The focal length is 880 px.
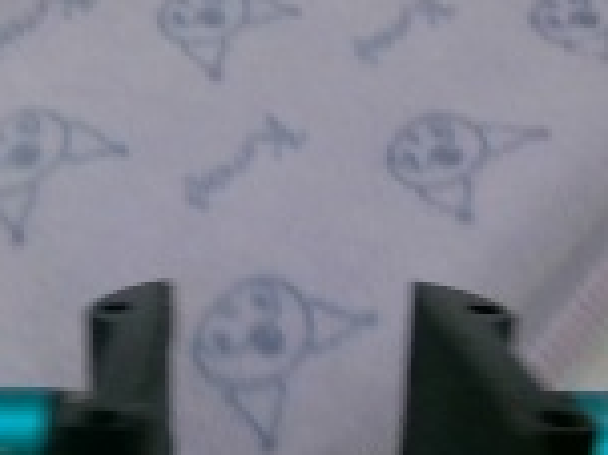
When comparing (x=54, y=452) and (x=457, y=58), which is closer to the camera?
(x=54, y=452)

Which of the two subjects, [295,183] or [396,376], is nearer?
[396,376]

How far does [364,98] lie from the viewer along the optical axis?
192 millimetres

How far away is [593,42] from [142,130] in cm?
10.5

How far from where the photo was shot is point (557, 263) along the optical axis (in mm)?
170

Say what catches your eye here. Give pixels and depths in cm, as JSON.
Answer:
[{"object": "cloth", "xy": [259, 30], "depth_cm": 19.9}]

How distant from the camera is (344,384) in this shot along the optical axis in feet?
0.493

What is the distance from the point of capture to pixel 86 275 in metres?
0.153

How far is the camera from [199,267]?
158 millimetres

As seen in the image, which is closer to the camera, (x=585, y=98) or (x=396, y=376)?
(x=396, y=376)

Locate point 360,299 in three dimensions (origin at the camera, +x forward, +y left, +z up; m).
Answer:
(0.160, -0.010, -0.013)

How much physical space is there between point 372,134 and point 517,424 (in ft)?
0.374

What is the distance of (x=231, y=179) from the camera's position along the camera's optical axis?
6.82 inches

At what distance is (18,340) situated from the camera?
140 millimetres

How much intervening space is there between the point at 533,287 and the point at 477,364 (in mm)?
82

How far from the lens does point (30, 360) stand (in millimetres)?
136

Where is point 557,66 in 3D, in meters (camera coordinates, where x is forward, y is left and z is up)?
(0.204, -0.055, 0.035)

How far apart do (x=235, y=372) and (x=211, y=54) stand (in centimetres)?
7.7
